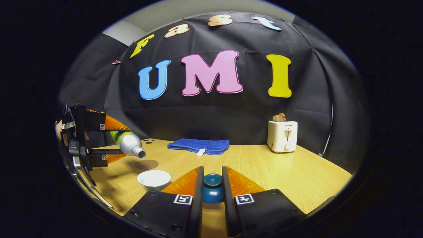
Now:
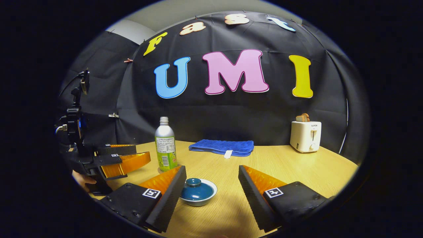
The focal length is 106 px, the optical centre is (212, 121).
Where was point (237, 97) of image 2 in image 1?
[212, 97]
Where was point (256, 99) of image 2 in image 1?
[232, 100]
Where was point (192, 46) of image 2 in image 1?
[173, 48]
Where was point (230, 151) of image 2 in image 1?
[204, 149]
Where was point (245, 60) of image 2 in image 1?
[220, 61]
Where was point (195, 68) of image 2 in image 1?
[174, 70]
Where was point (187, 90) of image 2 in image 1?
[166, 92]
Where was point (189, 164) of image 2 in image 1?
[163, 161]
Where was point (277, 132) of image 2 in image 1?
[252, 131]
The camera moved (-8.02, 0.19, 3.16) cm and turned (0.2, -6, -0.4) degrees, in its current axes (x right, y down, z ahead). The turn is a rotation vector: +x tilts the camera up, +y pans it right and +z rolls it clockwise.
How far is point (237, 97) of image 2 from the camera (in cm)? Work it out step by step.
Match in image 1: (212, 97)
Lens distortion: too large to triangulate
Depth by eye ~ 57.0 cm
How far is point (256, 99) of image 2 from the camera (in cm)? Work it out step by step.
Match in image 1: (232, 100)
Lens distortion: too large to triangulate
Depth by eye ~ 53.6 cm
